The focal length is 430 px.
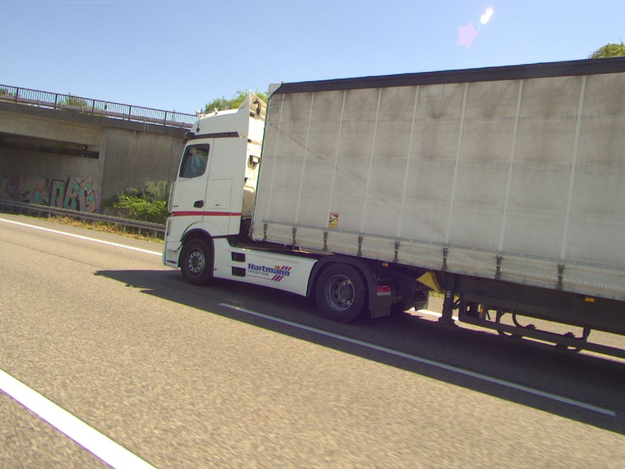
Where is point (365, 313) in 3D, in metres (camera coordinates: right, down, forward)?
(0.86, 1.23, 6.96)

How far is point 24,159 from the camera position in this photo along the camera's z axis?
37.4m

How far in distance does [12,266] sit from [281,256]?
5569 mm

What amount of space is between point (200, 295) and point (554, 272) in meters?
6.13

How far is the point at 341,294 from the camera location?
24.0 feet

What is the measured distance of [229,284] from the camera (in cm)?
883

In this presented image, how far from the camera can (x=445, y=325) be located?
8.16 m

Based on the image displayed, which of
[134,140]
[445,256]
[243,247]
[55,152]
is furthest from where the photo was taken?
[55,152]

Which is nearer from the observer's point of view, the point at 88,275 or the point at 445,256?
the point at 445,256

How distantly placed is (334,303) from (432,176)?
2.67m

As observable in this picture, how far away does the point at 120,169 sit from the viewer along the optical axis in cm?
3031

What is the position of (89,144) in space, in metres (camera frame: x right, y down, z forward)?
(-15.22, -5.98, 31.54)

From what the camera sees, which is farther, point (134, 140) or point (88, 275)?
point (134, 140)

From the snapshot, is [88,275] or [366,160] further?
[88,275]

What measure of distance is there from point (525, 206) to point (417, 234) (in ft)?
5.26

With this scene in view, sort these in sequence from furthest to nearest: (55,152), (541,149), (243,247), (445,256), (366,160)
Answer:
(55,152) → (243,247) → (366,160) → (445,256) → (541,149)

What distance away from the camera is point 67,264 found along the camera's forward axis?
1060cm

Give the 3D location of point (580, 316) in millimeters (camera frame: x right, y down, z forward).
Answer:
(3389, 1001, 5155)

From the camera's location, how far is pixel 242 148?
8.95m

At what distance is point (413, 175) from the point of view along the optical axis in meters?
6.62

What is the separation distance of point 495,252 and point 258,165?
4.82 meters

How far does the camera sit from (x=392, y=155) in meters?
6.86

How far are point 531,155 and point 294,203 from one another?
13.4 ft
